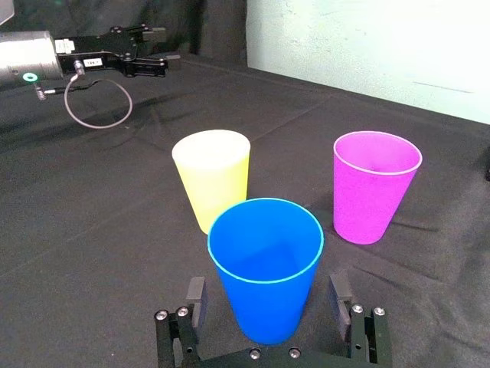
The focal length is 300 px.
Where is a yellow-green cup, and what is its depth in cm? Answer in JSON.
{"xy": [210, 157], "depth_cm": 27.8}
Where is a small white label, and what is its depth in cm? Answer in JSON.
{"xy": [89, 63], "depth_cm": 38.4}
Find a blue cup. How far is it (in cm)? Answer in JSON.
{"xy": [266, 241], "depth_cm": 20.9}
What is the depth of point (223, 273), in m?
0.153
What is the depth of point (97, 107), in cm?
56.4
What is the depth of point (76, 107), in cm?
57.1
